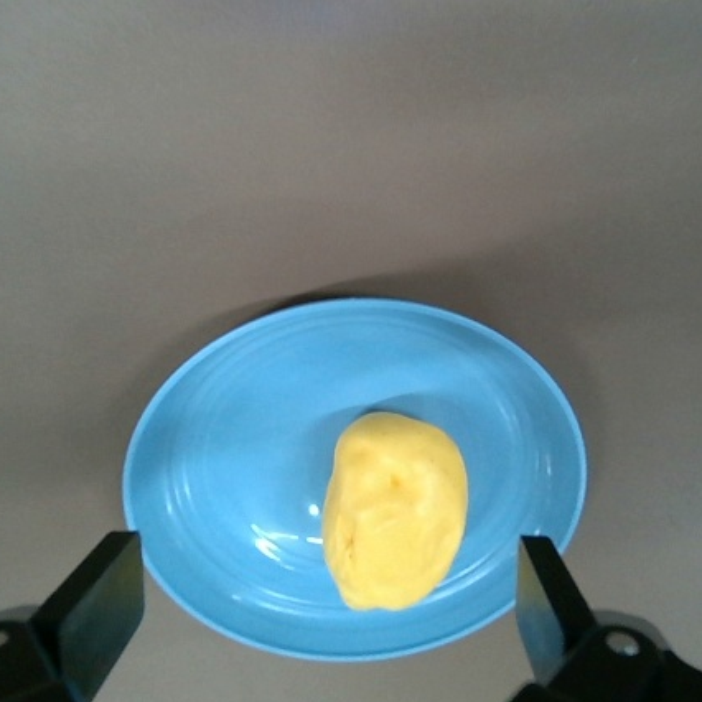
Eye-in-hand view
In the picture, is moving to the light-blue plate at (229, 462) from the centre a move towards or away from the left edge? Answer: towards
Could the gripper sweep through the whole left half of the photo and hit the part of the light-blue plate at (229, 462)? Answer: yes
